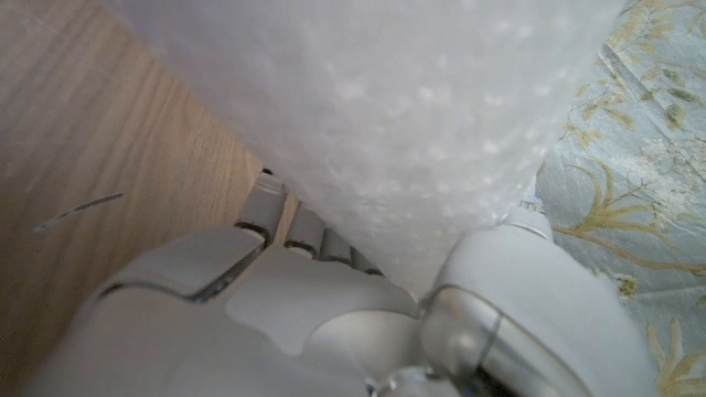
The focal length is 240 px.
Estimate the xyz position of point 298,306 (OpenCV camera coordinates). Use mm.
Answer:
(-14, 22, 58)

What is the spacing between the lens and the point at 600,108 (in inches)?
17.01

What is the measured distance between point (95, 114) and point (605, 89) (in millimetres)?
684

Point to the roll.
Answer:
[442,131]

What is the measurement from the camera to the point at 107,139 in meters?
0.145

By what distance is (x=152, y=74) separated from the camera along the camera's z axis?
179 millimetres

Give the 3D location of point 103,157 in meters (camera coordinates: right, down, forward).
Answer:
(-0.146, -0.027, 0.141)

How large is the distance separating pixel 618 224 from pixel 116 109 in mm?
588

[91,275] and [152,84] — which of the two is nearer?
[91,275]

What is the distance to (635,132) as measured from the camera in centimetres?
39.9

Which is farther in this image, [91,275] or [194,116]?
[194,116]

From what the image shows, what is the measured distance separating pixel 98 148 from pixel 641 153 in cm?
64.6

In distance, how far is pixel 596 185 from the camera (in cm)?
39.2

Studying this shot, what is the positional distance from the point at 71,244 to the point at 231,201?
0.098 meters

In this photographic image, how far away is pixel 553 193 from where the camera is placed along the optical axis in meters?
0.415

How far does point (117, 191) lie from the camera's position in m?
0.142

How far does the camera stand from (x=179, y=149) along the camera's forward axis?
0.183 metres

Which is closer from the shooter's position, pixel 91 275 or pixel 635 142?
pixel 91 275
